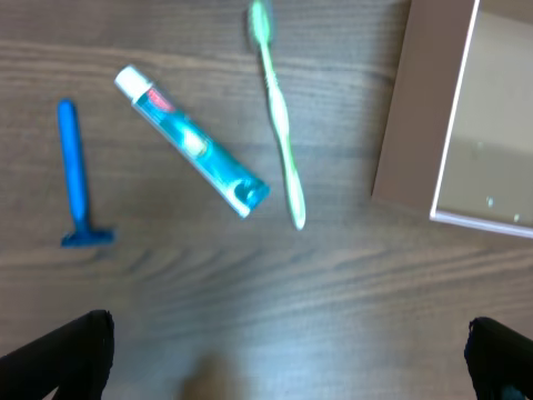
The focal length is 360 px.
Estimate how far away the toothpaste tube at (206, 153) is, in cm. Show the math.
True size ~ 14.5 cm
Endpoints: (123, 70), (257, 204)
Apparent size = sqrt((257 - 123)**2 + (204 - 70)**2) = 190 px
Depth = focal length * true size / apparent size = 360 * 14.5 / 190 = 27.5 cm
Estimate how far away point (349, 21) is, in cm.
30.7
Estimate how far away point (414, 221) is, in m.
0.336
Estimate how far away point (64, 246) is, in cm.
28.7
